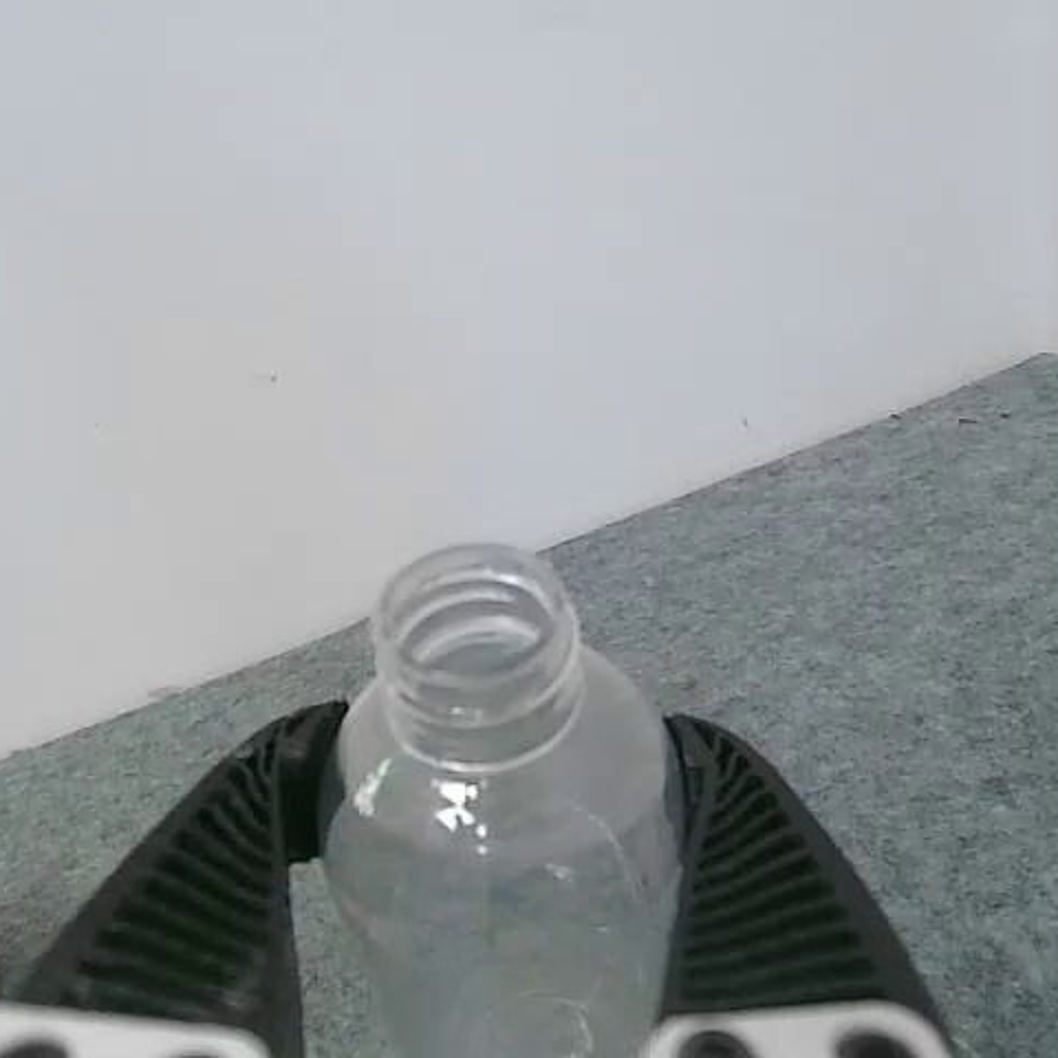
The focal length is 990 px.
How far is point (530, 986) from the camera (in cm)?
11.6
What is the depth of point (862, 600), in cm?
42.1
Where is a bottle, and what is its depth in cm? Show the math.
Location: (501, 838)
Edge pixels: (336, 801), (682, 801)
Size in the image = 682 - 336 = 346 px
Physical size ~ 4.0 cm
Depth = focal length * physical size / size in the image = 990 * 4.0 / 346 = 11.4 cm
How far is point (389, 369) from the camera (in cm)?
46.7
